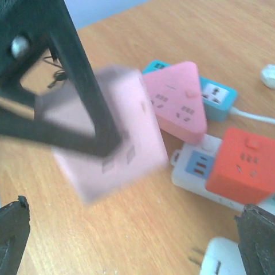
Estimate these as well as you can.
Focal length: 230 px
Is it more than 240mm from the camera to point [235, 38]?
Yes.
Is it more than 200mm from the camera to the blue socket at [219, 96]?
Yes.
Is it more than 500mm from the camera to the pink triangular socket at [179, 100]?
No.
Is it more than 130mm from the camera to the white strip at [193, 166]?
Yes.
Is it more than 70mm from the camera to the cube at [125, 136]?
Yes.
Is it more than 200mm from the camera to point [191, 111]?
Yes.
